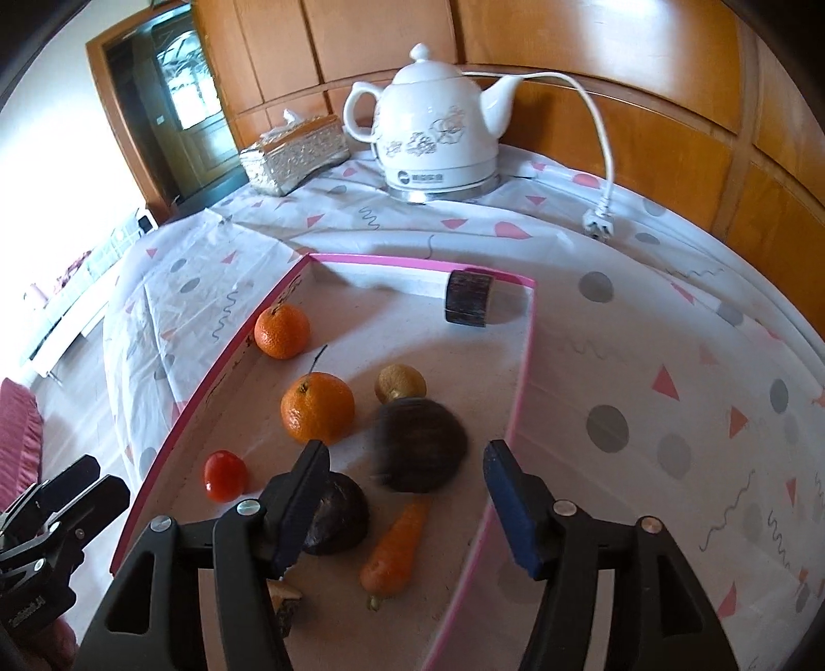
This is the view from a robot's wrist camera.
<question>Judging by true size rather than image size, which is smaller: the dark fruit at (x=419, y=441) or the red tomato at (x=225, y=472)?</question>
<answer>red tomato</answer>
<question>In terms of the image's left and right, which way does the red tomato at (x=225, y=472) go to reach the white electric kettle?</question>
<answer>right</answer>
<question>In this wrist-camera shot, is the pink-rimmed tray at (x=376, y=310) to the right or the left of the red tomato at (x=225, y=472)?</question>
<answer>right</answer>
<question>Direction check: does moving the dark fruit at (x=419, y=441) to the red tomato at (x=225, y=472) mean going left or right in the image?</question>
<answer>left</answer>
